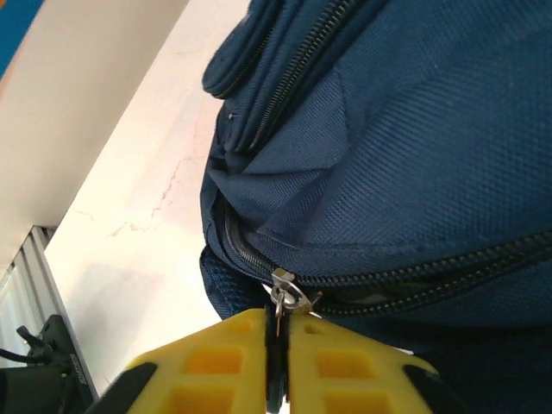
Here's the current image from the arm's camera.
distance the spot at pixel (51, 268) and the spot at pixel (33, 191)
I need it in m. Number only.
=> 0.14
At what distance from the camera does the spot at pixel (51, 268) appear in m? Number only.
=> 0.48
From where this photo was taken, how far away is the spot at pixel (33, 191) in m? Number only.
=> 0.53
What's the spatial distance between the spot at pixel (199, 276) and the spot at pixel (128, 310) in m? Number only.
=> 0.10
